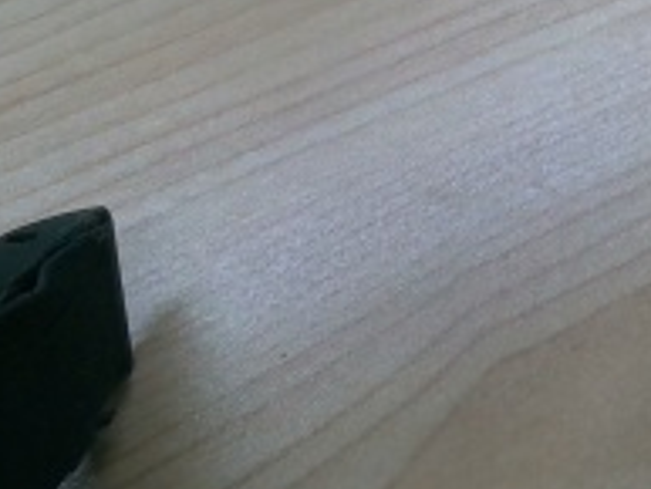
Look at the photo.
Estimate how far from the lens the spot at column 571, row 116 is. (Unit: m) 0.109 m
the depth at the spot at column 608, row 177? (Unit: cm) 10.5 cm
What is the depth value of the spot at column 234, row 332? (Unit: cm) 10.2 cm
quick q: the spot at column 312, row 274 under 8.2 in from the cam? yes
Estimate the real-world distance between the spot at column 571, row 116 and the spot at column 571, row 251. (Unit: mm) 23 mm
